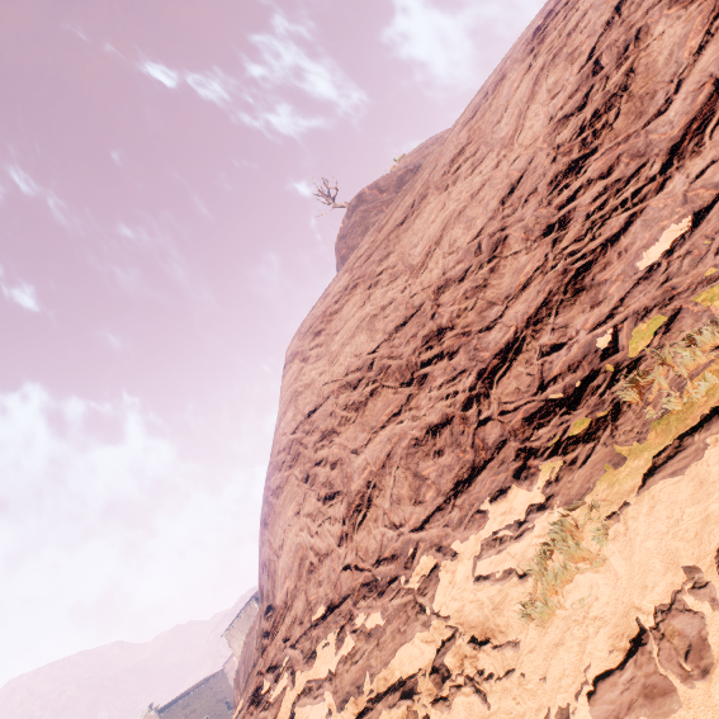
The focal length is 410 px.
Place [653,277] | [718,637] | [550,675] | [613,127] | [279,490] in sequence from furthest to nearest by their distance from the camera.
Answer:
[279,490] > [613,127] > [653,277] > [550,675] > [718,637]

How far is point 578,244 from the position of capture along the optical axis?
4.91 metres

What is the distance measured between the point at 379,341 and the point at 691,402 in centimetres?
657

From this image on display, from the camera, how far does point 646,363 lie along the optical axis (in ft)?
9.81

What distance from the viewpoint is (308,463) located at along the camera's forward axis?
8366 mm

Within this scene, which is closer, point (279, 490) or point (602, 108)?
point (602, 108)

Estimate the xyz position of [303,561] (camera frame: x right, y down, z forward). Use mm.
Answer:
(-987, 3558, 7127)

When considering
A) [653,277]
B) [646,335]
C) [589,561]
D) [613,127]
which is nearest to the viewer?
[589,561]

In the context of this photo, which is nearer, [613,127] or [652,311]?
[652,311]

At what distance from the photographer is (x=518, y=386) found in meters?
4.49

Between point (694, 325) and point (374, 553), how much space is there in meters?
4.33

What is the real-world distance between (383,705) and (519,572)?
5.08ft

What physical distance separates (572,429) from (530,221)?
155 inches

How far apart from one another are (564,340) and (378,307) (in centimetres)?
586

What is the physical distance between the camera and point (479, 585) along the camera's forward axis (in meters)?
3.12

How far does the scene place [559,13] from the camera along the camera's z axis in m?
8.14

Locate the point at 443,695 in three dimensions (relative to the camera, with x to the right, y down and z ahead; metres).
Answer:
(0.53, 2.11, 2.55)

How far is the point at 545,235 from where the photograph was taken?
5648mm

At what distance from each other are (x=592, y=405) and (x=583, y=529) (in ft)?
3.87

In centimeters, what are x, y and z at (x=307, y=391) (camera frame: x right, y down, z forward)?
(-136, 83, 1058)

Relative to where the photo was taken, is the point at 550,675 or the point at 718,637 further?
the point at 550,675

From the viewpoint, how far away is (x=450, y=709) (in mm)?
2405

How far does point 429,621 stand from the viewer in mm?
3421
